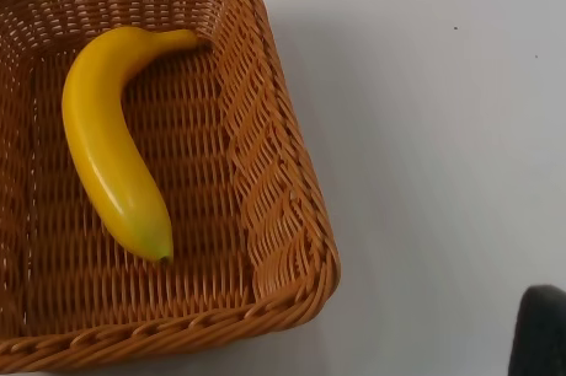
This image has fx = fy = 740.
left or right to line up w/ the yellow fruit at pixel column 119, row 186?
left
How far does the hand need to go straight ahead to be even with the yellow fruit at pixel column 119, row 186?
approx. 10.1 in
